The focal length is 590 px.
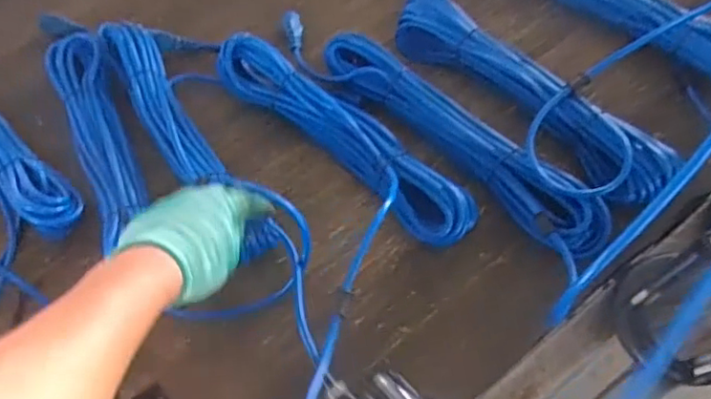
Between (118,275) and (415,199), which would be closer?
(118,275)

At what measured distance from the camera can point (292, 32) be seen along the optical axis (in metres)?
0.72

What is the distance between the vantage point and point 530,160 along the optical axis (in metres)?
0.59

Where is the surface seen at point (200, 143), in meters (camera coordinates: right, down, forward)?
(-0.166, -0.060, 0.629)

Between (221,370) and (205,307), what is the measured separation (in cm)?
6.6

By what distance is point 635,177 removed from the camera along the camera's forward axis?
0.57 meters

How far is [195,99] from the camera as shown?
28.01 inches

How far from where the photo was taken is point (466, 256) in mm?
603

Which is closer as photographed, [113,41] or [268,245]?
[268,245]

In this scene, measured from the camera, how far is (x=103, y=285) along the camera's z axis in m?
0.38

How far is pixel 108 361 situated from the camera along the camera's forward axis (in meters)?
0.35

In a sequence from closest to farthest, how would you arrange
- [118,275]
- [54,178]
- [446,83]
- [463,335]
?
1. [118,275]
2. [463,335]
3. [54,178]
4. [446,83]

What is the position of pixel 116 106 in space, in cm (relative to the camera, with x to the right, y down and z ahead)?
(-27.1, -10.6, 66.7)

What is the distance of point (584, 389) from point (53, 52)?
675 millimetres

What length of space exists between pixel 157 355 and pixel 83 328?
226 mm

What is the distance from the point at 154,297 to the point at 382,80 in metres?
0.36

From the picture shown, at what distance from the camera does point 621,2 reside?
26.80 inches

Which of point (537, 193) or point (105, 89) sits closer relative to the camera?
point (537, 193)

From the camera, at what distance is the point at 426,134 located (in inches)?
25.34

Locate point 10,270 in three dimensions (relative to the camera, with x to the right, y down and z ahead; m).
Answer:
(-0.352, 0.073, 0.601)

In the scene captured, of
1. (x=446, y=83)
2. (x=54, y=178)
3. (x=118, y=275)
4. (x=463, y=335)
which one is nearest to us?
(x=118, y=275)

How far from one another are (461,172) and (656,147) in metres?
0.19

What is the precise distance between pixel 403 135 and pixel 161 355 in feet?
1.11
